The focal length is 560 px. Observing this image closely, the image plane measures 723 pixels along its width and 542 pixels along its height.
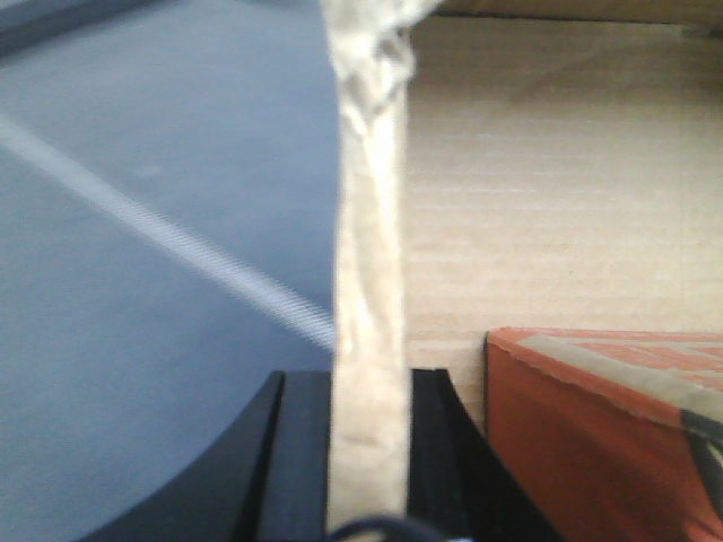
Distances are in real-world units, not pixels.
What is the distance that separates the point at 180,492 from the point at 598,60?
0.871 feet

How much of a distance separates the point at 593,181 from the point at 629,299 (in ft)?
0.189

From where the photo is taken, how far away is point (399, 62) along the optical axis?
0.244 feet

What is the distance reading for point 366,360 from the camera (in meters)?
0.079

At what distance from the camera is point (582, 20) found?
26.5 centimetres

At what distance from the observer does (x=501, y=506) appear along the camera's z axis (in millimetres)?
74

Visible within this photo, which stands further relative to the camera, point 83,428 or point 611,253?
point 83,428

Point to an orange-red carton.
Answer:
(600, 417)

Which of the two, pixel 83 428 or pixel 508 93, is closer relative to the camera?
pixel 508 93

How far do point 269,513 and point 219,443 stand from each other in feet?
0.050

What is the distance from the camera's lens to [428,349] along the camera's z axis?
24.9cm

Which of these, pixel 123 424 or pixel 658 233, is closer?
pixel 658 233

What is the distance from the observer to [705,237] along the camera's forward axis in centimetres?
26.9

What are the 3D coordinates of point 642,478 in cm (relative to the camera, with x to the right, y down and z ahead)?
(7.5, 5.9, 14.2)

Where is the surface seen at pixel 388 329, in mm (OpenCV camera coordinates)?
(6, 12, 79)

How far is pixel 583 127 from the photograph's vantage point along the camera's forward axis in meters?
0.266

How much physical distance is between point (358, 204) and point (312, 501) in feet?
0.136

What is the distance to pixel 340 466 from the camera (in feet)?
0.247

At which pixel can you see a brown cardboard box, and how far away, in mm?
[541,204], 257 mm
